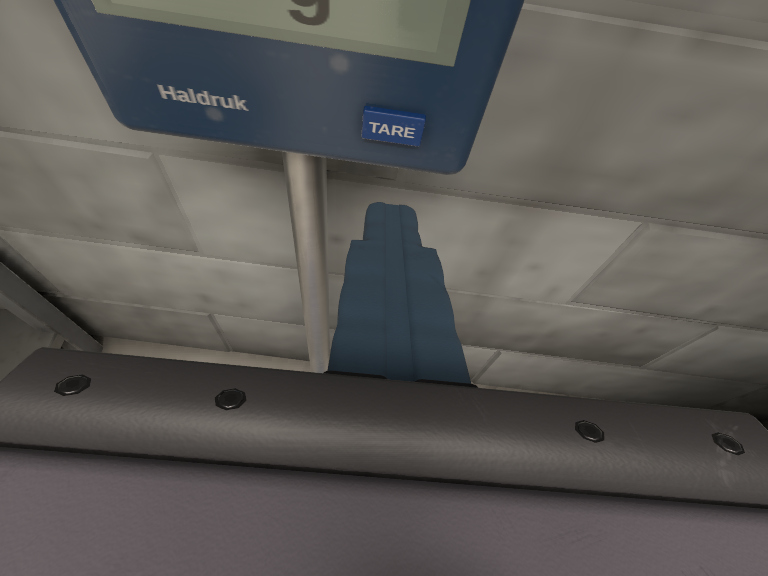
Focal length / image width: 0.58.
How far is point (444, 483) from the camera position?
64 millimetres

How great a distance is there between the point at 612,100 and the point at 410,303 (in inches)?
12.33

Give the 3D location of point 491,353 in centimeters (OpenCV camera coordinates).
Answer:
(19.1, 11.6, 80.6)

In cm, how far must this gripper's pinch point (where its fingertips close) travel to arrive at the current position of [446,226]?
30.6

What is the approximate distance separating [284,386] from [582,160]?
39.8 cm

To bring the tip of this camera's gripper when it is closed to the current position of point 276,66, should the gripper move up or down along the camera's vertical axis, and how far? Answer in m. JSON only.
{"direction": "up", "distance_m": 0.085}

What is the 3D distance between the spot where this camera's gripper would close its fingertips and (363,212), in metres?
0.295

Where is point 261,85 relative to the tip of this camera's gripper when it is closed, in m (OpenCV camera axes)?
(-0.067, -0.080, 0.033)

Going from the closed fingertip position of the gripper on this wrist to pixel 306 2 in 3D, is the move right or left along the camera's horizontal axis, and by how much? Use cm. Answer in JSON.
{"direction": "left", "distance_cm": 3.6}

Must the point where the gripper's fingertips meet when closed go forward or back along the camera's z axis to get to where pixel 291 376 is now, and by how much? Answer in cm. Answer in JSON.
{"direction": "back", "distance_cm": 12.9}

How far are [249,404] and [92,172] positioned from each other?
51.4 cm

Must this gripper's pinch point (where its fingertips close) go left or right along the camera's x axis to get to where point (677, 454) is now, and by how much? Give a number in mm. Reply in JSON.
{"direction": "right", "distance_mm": 45}

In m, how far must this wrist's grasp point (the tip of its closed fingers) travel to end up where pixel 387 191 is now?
0.265

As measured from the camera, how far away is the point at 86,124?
0.419 m

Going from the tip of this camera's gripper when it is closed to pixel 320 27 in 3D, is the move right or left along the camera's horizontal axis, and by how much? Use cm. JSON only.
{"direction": "left", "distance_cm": 3.1}

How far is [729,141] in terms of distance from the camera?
367 millimetres

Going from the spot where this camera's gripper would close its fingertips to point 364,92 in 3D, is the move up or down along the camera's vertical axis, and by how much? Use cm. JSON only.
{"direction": "up", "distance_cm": 7.5}

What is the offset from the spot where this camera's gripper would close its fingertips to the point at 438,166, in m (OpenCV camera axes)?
(0.031, -0.048, 0.072)

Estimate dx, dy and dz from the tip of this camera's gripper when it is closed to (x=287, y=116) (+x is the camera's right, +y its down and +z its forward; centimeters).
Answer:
(-5.6, -7.0, 5.0)

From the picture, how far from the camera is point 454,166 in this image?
0.278 meters
